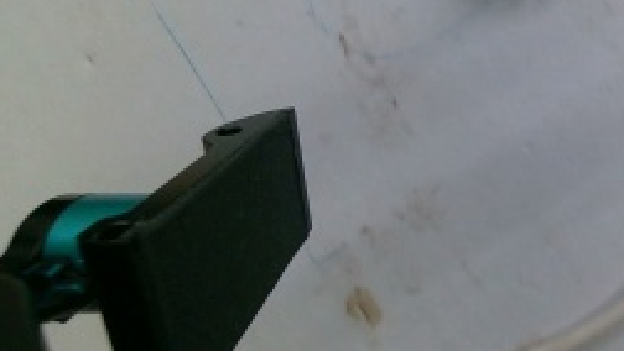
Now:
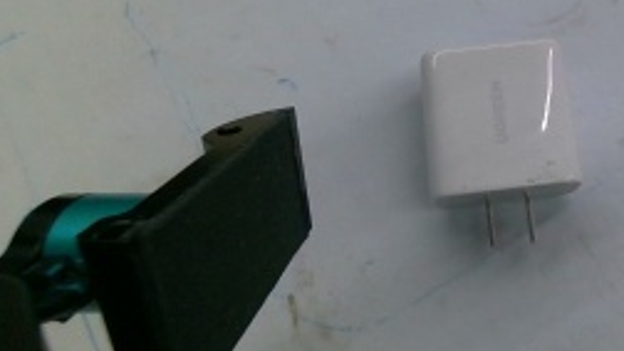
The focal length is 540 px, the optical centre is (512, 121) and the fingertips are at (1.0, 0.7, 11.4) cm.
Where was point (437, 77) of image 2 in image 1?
out of view
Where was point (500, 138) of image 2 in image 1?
out of view
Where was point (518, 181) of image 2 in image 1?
out of view
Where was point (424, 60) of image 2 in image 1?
out of view
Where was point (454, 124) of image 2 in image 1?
out of view
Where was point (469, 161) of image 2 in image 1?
out of view
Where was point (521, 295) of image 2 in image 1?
[519, 28]
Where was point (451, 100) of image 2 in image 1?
out of view
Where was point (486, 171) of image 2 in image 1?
out of view
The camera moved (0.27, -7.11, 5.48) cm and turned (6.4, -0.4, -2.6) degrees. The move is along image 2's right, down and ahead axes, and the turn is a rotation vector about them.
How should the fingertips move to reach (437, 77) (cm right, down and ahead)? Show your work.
In image 1: out of view, so can't triangulate
Estimated depth ~ 17.2 cm
Right of the camera = (x - centre x) * depth / focal length = (437 - 512) * 17.2 / 540 = -2.4 cm
Down from the camera = (y - centre y) * depth / focal length = (77 - 121) * 17.2 / 540 = -1.4 cm
Offset = (right, down, depth) - fingertips = (-2.4, -1.4, 17.2) - (1.0, 0.7, 11.4) = (-3.4, -2.1, 5.8) cm
Between the fingers? no
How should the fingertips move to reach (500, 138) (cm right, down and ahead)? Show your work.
In image 1: out of view, so can't triangulate
Estimated depth ~ 16.6 cm
Right of the camera = (x - centre x) * depth / focal length = (500 - 512) * 16.6 / 540 = -0.4 cm
Down from the camera = (y - centre y) * depth / focal length = (138 - 121) * 16.6 / 540 = 0.5 cm
Offset = (right, down, depth) - fingertips = (-0.4, 0.5, 16.6) - (1.0, 0.7, 11.4) = (-1.4, -0.2, 5.2) cm
Between the fingers? no
